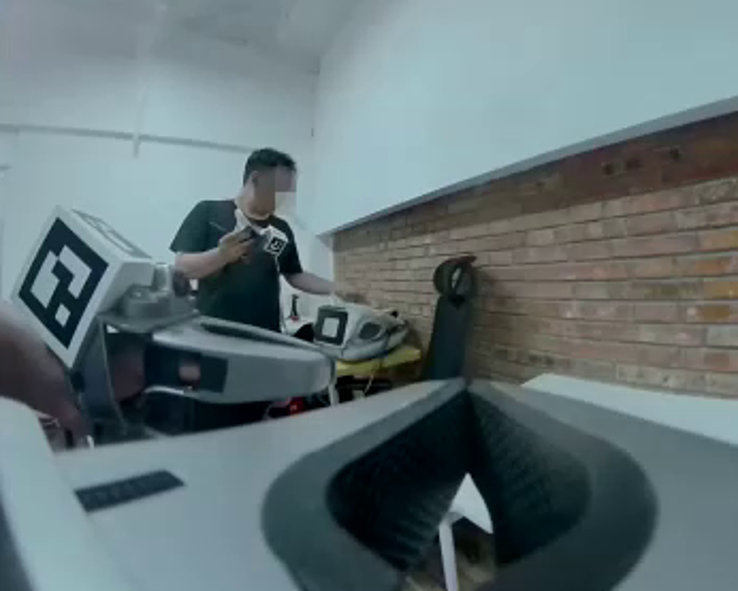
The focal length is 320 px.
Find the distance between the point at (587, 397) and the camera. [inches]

27.5 in or so.

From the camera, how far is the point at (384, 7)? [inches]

Looks like 59.0 in.

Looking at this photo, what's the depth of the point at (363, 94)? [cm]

171.0 cm.

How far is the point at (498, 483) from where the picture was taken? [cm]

It's 9.4 cm away.

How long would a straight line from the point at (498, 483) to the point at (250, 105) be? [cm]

~281.6 cm

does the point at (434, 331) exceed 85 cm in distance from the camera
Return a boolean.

True

